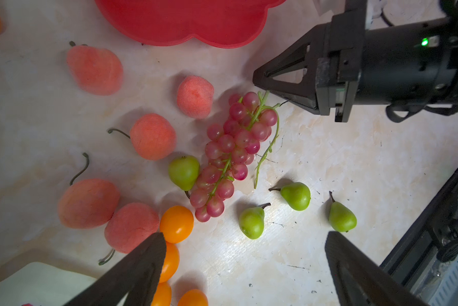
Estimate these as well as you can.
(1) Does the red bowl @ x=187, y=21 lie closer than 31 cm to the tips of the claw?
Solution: Yes
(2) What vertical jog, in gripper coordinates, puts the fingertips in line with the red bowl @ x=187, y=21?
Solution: Up by 12.0 cm
